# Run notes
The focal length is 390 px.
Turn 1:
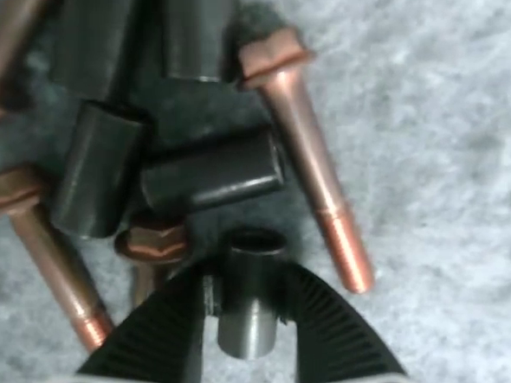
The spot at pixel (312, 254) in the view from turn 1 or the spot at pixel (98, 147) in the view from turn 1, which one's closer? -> spot at pixel (98, 147) in the view from turn 1
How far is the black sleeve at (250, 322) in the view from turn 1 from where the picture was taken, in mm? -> 116
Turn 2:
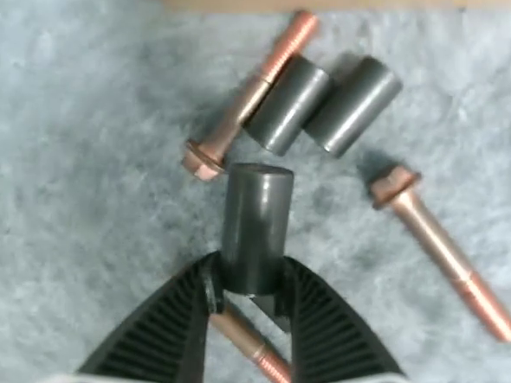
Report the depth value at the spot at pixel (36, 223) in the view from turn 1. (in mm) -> 111
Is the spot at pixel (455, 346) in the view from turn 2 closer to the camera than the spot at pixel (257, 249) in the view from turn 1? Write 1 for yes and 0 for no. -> 0
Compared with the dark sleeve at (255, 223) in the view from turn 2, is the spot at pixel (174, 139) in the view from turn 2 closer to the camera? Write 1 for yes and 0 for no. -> 0
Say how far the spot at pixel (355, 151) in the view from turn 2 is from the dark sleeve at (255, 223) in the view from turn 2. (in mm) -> 55
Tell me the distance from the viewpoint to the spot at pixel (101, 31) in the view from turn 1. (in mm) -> 88
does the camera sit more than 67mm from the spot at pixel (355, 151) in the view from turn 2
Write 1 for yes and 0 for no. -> 1
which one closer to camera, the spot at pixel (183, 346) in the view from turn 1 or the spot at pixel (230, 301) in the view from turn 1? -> spot at pixel (183, 346) in the view from turn 1
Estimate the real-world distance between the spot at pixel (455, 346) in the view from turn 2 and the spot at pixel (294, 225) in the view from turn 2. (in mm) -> 75
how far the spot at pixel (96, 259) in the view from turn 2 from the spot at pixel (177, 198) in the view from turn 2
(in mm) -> 50
